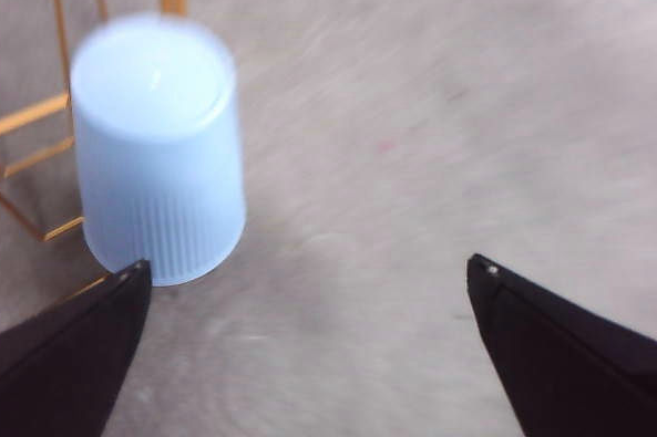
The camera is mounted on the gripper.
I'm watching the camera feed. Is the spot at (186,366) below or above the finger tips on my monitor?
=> In the photo, the spot at (186,366) is below the finger tips.
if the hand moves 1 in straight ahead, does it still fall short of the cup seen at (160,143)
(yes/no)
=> Yes.
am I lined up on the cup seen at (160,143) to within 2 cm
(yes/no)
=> No.
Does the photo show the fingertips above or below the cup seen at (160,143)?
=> In the photo, the fingertips are below the cup seen at (160,143).
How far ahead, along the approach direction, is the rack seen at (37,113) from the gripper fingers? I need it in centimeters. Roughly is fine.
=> It's 21 cm.
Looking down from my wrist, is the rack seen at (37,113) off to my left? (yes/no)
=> Yes.
